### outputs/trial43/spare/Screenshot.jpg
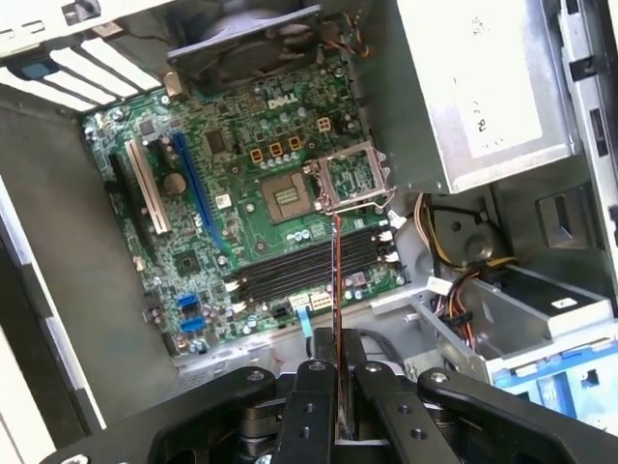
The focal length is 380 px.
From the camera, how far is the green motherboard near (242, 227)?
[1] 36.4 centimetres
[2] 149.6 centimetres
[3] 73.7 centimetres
1
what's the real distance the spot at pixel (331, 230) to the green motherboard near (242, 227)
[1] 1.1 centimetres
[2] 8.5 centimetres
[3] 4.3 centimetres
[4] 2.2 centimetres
2
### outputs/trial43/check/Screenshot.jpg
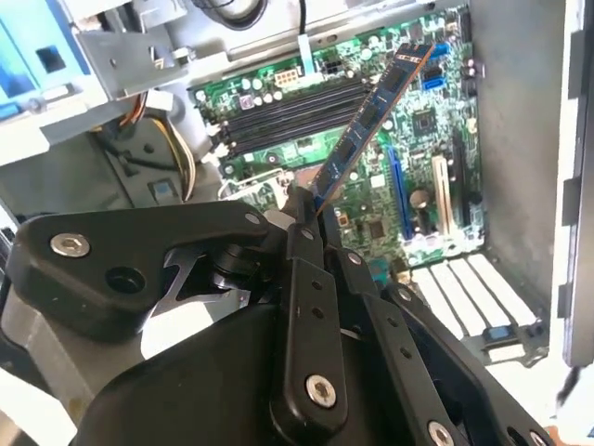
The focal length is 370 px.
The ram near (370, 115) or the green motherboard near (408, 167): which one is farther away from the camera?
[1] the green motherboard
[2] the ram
1
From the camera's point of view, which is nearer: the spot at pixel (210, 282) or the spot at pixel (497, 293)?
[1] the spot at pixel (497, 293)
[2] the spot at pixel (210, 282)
2
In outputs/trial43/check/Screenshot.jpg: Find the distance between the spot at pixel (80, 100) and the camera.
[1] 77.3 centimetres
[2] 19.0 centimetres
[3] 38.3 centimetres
2
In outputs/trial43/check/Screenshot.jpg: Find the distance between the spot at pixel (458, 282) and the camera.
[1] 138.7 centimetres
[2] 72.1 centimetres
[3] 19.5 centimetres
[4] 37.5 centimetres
4
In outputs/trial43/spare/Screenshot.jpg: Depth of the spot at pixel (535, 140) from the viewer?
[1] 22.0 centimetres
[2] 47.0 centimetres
1
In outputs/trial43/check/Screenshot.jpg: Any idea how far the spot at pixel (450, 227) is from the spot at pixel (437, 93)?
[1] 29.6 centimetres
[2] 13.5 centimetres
2
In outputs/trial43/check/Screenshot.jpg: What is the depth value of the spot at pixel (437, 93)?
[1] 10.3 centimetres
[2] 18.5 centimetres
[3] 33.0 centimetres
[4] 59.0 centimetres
3
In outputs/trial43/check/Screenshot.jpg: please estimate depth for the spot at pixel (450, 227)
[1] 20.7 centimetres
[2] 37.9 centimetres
2
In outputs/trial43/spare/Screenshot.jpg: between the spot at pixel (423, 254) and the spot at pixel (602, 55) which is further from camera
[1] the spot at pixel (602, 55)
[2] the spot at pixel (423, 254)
2
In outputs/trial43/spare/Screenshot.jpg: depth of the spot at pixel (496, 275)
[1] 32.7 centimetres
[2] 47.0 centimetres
1
